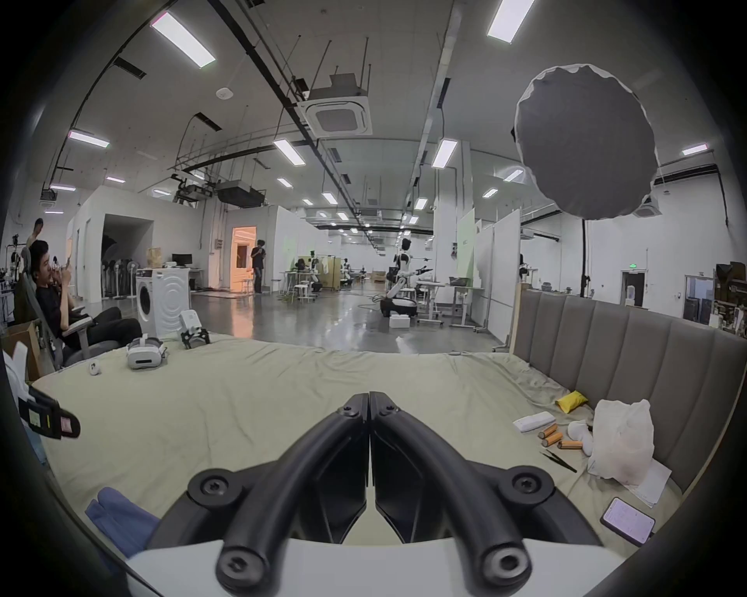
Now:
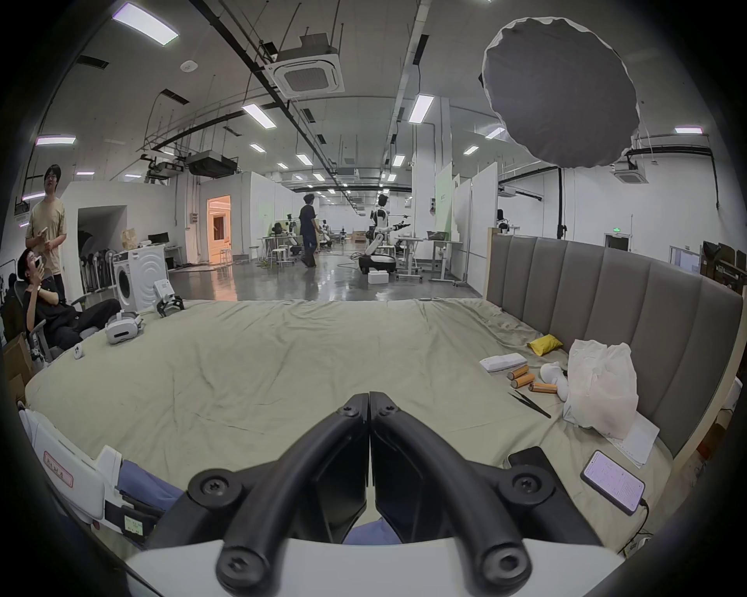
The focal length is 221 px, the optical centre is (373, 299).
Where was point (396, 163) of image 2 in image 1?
[418, 206]
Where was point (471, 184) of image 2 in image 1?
[494, 230]
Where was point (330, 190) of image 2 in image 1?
[353, 229]
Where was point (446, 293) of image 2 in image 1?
[468, 341]
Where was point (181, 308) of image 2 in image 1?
[207, 341]
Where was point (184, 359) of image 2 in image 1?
[215, 404]
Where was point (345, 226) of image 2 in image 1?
[365, 266]
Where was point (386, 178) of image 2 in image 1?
[407, 221]
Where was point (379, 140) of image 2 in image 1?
[402, 183]
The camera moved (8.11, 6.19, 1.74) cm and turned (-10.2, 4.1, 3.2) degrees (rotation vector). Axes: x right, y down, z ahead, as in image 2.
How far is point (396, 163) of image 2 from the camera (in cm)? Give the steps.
In image 1: (418, 206)
Lens distortion: too large to triangulate
Depth: about 631.9 cm
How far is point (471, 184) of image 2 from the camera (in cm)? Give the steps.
In image 1: (494, 230)
Lens distortion: too large to triangulate
Depth: about 294.6 cm
